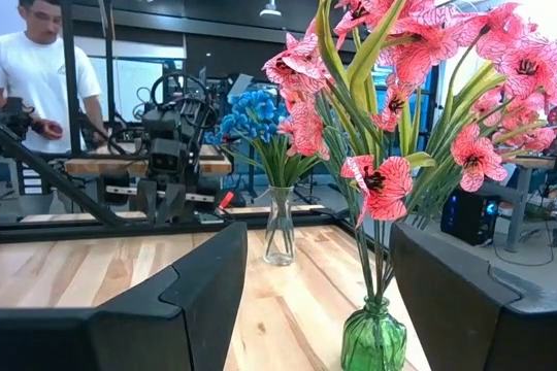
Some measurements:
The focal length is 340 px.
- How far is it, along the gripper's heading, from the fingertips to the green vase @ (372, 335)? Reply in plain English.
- The forward distance from the fingertips along the gripper's pointing direction to the green vase @ (372, 335) is 17.2 centimetres.
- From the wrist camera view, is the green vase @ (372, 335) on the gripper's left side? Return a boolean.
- false
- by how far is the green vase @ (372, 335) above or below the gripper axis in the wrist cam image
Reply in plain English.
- Measured in the wrist cam image, the green vase @ (372, 335)'s vertical distance from the end effector's aim line is 21.5 centimetres down.
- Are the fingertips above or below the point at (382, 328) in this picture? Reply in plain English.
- In the picture, the fingertips are above the point at (382, 328).
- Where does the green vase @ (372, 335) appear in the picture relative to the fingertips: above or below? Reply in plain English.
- The green vase @ (372, 335) appears below the fingertips in the picture.
